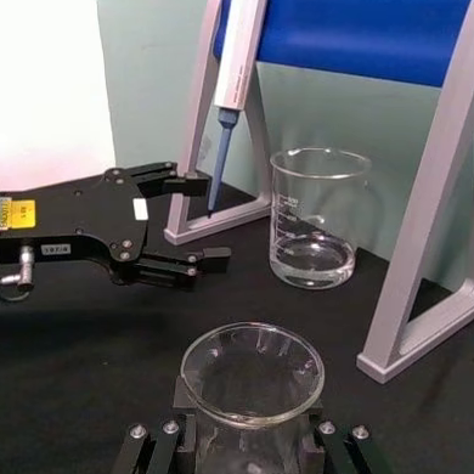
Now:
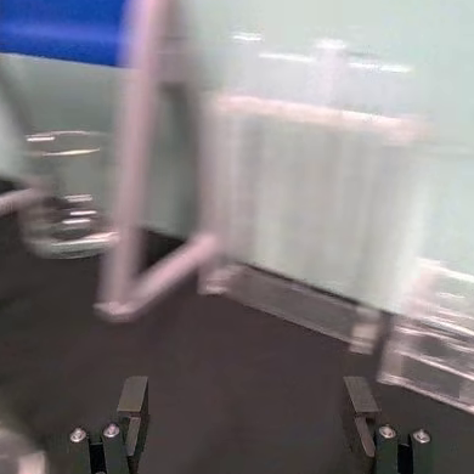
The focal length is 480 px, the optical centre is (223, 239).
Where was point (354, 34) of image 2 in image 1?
out of view
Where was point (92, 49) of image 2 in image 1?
[395, 62]
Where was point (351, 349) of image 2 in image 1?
out of view
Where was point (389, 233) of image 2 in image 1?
out of view
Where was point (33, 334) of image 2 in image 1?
hidden
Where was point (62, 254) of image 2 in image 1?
[303, 283]
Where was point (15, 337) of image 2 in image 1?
hidden
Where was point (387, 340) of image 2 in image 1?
out of view
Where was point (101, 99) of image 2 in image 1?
[360, 116]
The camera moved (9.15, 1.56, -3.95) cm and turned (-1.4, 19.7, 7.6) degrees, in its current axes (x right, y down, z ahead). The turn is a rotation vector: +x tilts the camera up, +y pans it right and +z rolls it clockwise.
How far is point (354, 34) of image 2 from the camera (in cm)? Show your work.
Same point in image 1: out of view, so can't triangulate
Estimated depth: about 37.2 cm
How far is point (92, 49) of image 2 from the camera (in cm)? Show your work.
Same point in image 1: (395, 62)
Lens distortion: small
Corrected for the turn = (395, 62) rotated by (1.4, -19.7, -7.6) degrees = (200, 48)
Shift in x = 200 - 92 = 108 px
Pixels from centre = 200 - 223 = -23 px
Depth = (focal length * move right - pixels from centre * move ahead) / shift = (480 * 9.15 - (-23) * (-3.95)) / 108 = (4392 - 90.85) / 108 = 4301.15 / 108 = 39.8 cm
